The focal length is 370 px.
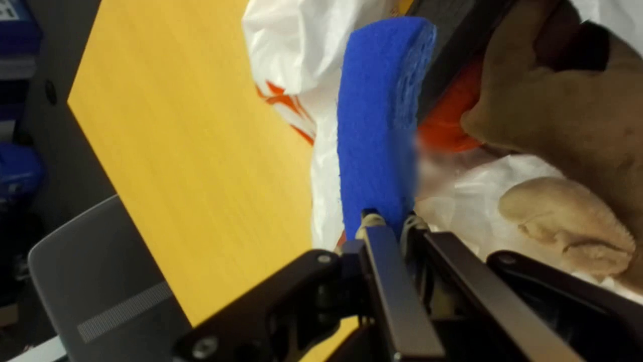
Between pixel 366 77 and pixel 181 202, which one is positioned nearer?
pixel 366 77

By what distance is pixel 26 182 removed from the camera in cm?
386.8

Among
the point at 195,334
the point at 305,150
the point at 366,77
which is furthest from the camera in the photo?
the point at 305,150

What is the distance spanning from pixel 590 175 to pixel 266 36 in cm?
22.5

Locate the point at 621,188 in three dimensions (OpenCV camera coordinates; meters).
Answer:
(0.146, 0.003, 0.180)

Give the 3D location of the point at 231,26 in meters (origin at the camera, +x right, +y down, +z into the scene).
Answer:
(-0.112, -0.192, 0.452)

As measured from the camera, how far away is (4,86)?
3452 mm

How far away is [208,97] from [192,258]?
289 millimetres

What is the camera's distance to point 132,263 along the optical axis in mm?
765

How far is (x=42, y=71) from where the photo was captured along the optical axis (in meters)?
3.354

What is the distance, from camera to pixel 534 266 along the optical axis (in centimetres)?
11.8

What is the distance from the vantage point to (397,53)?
14.7 cm

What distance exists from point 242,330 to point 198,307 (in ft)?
2.134

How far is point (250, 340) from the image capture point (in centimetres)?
8.5

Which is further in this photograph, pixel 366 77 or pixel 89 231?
pixel 89 231

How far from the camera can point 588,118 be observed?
18.9cm

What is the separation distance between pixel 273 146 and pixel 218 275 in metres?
0.267
